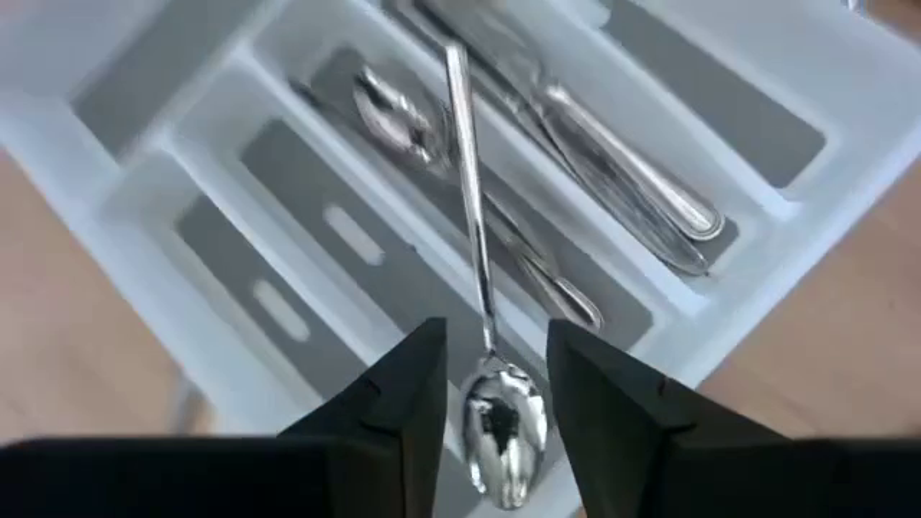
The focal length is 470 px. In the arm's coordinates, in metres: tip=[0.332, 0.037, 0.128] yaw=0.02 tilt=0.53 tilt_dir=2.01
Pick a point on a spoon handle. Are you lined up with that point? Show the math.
Spoon handle: pixel (487, 307)
Where the gripper would land: (540, 325)
Offset right in the image ≈ -0.026 m
Offset up in the image ≈ 0.009 m
Image right, in the arm's axes = (cos(yaw), sin(yaw)) = (cos(0.02), sin(0.02)) = (1.000, 0.020)
Image up, in the arm's axes = (-sin(yaw), cos(yaw)) = (-0.020, 1.000)
Move = offset right * image right + offset up * image up = -0.026 * (1.000, 0.020) + 0.009 * (-0.020, 1.000) = (-0.026, 0.008) m
Goal = tip + move = (0.332, 0.037) + (-0.026, 0.008) = (0.306, 0.045) m
Length of the move = sqrt((-0.026)^2 + 0.008^2) = 0.027 m
Lined up (within 0.02 m)? 0.027 >= 0.02, so no
